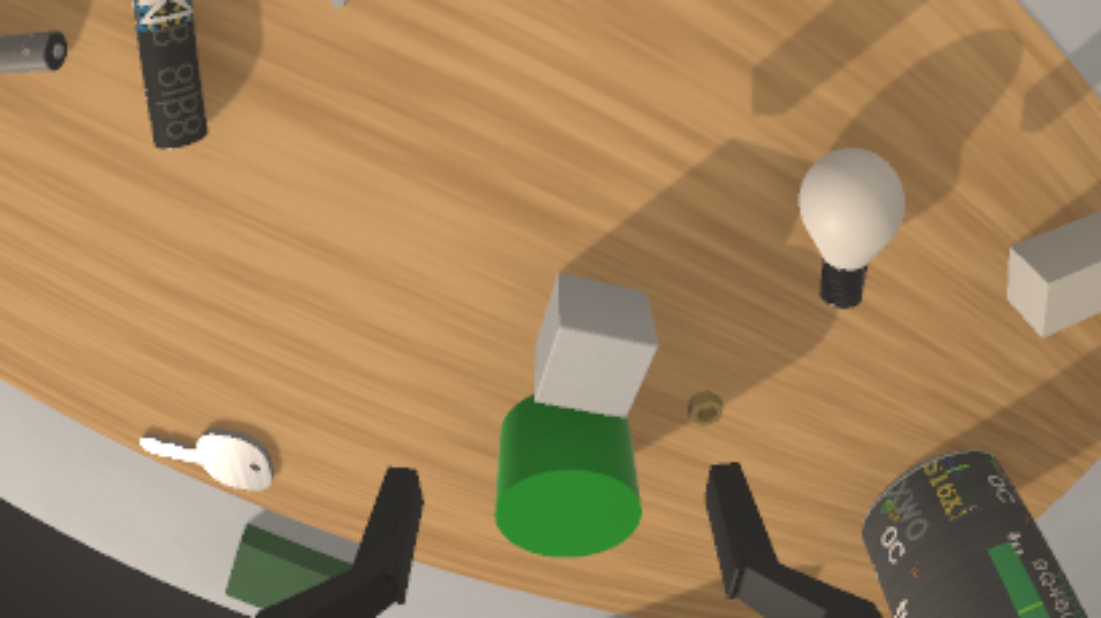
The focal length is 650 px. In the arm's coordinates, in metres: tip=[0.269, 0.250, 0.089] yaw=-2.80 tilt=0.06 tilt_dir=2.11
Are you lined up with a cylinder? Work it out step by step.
Cylinder: pixel (565, 479)
Spot straight below the gripper: (560, 353)
Offset right in the image ~ 0.000 m
Offset up in the image ~ -0.017 m
Image right, in the arm's axes = (cos(yaw), sin(yaw)) = (cos(-2.80), sin(-2.80)) = (-0.942, -0.335)
Image up, in the arm's axes = (-sin(yaw), cos(yaw)) = (0.335, -0.942)
Move = offset right * image right + offset up * image up = 0.000 * (-0.942, -0.335) + (-0.017) * (0.335, -0.942) = (-0.006, 0.016) m
Goal = tip + move = (0.269, 0.250) + (-0.006, 0.016) = (0.263, 0.266) m
Length of the move = sqrt((-0.006)**2 + 0.016**2) = 0.017 m
Lined up (within 0.02 m)? 0.017 < 0.02, so yes
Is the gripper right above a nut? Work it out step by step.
Nut: pixel (707, 415)
Spot straight below the gripper: (560, 353)
Offset right in the image ~ 0.045 m
Offset up in the image ~ -0.023 m
Image right, in the arm's axes = (cos(yaw), sin(yaw)) = (cos(-2.80), sin(-2.80)) = (-0.942, -0.335)
Image up, in the arm's axes = (-sin(yaw), cos(yaw)) = (0.335, -0.942)
Move = offset right * image right + offset up * image up = 0.045 * (-0.942, -0.335) + (-0.023) * (0.335, -0.942) = (-0.050, 0.007) m
Goal = tip + move = (0.269, 0.250) + (-0.050, 0.007) = (0.219, 0.257) m
Length of the move = sqrt((-0.050)**2 + 0.007**2) = 0.050 m
Lined up (within 0.02 m)? 0.050 >= 0.02, so no
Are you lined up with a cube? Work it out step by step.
Cube: pixel (594, 347)
Spot straight below the gripper: (560, 353)
Offset right in the image ~ 0.007 m
Offset up in the image ~ 0.021 m
Image right, in the arm's axes = (cos(yaw), sin(yaw)) = (cos(-2.80), sin(-2.80)) = (-0.942, -0.335)
Image up, in the arm's axes = (-sin(yaw), cos(yaw)) = (0.335, -0.942)
Move = offset right * image right + offset up * image up = 0.007 * (-0.942, -0.335) + 0.021 * (0.335, -0.942) = (0.000, -0.022) m
Goal = tip + move = (0.269, 0.250) + (0.000, -0.022) = (0.269, 0.228) m
Length of the move = sqrt(0.000**2 + (-0.022)**2) = 0.022 m
Lined up (within 0.02 m)? 0.022 >= 0.02, so no
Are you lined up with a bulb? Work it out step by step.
Bulb: pixel (849, 218)
Spot straight below the gripper: (560, 353)
Offset right in the image ~ 0.064 m
Offset up in the image ~ 0.055 m
Image right, in the arm's axes = (cos(yaw), sin(yaw)) = (cos(-2.80), sin(-2.80)) = (-0.942, -0.335)
Image up, in the arm's axes = (-sin(yaw), cos(yaw)) = (0.335, -0.942)
Move = offset right * image right + offset up * image up = 0.064 * (-0.942, -0.335) + 0.055 * (0.335, -0.942) = (-0.042, -0.073) m
Goal = tip + move = (0.269, 0.250) + (-0.042, -0.073) = (0.227, 0.177) m
Length of the move = sqrt((-0.042)**2 + (-0.073)**2) = 0.084 m
Lined up (within 0.02 m)? 0.084 >= 0.02, so no
